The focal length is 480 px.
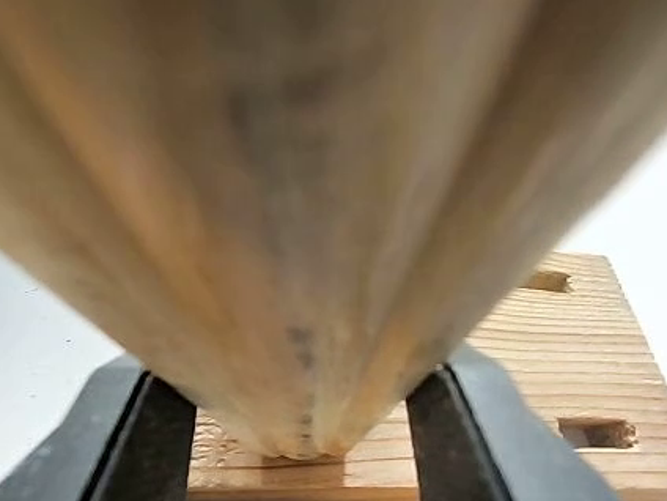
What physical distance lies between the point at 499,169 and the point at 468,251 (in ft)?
0.035

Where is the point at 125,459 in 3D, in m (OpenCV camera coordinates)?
(-0.027, 0.027, 0.059)

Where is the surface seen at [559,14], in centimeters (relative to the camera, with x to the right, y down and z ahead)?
(1.7, -1.7, 3.9)

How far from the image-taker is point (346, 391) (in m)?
0.073

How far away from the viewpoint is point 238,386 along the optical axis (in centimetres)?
7.0

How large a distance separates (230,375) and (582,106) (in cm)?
5.3

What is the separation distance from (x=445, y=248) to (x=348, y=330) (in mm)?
16

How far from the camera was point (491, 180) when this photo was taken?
49 mm

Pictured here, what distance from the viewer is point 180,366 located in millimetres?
66

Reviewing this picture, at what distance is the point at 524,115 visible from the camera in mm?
44

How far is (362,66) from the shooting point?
39 mm

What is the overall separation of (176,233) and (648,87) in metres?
0.045

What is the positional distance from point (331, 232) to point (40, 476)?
1.86 inches

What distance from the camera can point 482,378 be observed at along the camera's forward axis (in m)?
0.070

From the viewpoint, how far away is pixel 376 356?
0.066 metres

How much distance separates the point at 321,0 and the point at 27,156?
0.028m

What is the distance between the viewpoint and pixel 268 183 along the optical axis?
4.5cm

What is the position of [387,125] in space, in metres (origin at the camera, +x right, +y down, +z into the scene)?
(0.005, -0.011, 0.043)
